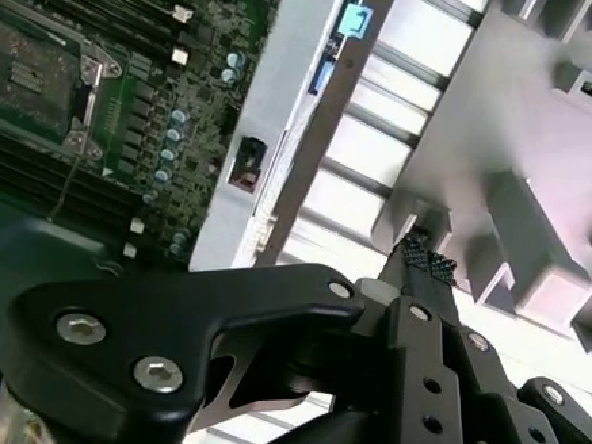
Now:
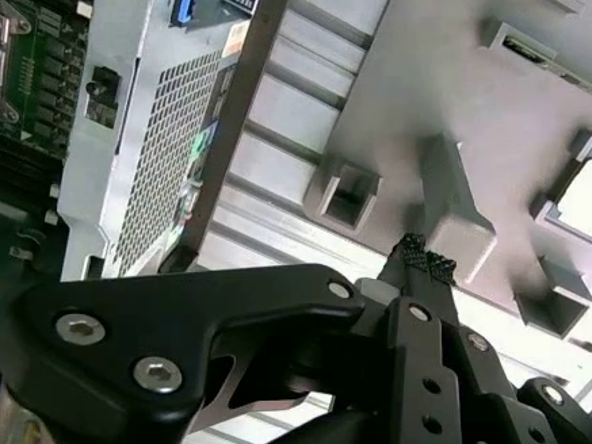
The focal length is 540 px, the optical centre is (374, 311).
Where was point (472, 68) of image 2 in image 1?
[544, 109]
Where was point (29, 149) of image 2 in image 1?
[111, 185]
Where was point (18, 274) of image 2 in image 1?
hidden
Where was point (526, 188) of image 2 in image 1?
[589, 222]
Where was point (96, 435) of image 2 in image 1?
on the gripper
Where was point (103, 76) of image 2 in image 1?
[251, 145]
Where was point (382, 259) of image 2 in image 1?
hidden
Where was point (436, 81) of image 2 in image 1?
[509, 121]
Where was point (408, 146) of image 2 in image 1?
[477, 182]
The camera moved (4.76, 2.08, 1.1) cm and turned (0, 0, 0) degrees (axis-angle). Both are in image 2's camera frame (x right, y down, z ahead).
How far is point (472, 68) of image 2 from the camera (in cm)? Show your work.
In image 1: (544, 109)
Lens distortion: small
Without the rotation = (544, 109) rotated by (0, 0, 0) degrees = (544, 109)
Disparity in x = 544 - 472 = 72 px
Pixels from centre = 544 - 374 = 170 px
Depth = (focal length * move right - pixels from centre * move ahead) / disparity = (540 * 4.76 - 170 * 1.1) / 72 = (2570.4 - 187) / 72 = 2383.4 / 72 = 33.1 cm
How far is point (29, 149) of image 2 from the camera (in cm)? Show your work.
In image 1: (111, 185)
Lens distortion: small
Without the rotation = (111, 185) rotated by (0, 0, 0) degrees = (111, 185)
Disparity in x = 111 - 29 = 82 px
Pixels from centre = 111 - 374 = -263 px
Depth = (focal length * move right - pixels from centre * move ahead) / disparity = (540 * 4.76 - (-263) * 1.1) / 82 = (2570.4 - (-289.3)) / 82 = 2859.7 / 82 = 34.9 cm
